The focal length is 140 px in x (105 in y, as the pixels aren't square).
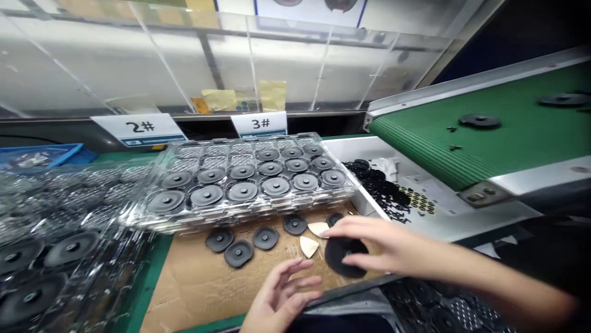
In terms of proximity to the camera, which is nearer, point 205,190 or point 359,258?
point 359,258

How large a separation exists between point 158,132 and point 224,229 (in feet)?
1.74

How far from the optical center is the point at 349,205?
0.45 m

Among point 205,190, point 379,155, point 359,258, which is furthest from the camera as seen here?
point 379,155

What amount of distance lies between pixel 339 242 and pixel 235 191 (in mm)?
237

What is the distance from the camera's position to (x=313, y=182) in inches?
13.90

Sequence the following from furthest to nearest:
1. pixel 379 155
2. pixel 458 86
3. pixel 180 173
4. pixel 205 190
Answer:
pixel 379 155 > pixel 458 86 > pixel 180 173 > pixel 205 190

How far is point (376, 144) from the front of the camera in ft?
2.15

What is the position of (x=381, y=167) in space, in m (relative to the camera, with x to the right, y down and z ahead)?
(0.368, 0.004, 0.593)

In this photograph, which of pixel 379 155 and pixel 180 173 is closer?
pixel 180 173

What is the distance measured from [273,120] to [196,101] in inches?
10.58

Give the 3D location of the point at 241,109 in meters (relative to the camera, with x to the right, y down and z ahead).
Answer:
(-0.190, -0.277, 0.529)

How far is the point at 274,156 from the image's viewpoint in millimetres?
428

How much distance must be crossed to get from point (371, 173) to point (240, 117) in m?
0.58

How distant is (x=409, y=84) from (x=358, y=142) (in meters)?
0.38

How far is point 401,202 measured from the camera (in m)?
0.47

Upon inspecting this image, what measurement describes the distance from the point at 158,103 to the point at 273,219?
59.5 cm

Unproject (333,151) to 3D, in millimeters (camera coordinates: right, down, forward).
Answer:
(169, -83, 601)

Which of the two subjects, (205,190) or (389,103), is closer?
(205,190)

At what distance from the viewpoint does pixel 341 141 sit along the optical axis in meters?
0.61

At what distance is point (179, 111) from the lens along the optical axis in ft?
1.59

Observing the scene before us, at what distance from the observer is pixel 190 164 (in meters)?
0.40

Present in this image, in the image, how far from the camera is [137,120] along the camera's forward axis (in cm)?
48.6
